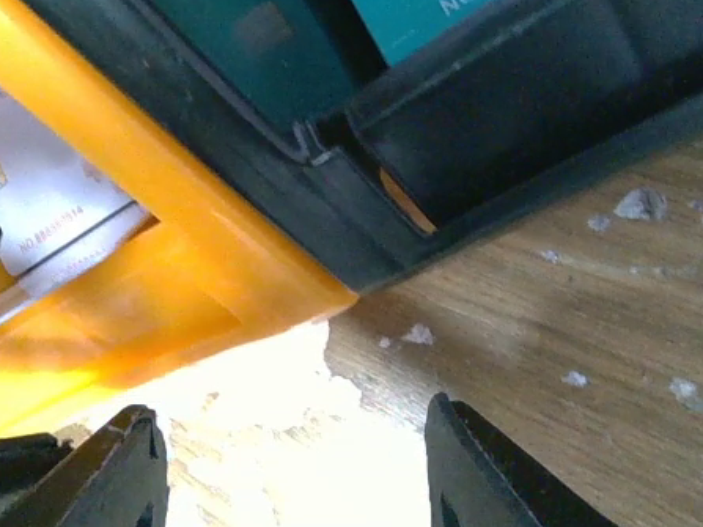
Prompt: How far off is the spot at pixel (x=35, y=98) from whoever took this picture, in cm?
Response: 6 cm

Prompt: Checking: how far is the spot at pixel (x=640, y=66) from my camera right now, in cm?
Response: 6 cm

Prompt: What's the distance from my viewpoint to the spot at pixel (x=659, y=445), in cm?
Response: 10 cm

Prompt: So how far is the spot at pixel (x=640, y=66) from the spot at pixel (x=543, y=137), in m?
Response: 0.01 m

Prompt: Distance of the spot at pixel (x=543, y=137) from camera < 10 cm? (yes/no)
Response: yes

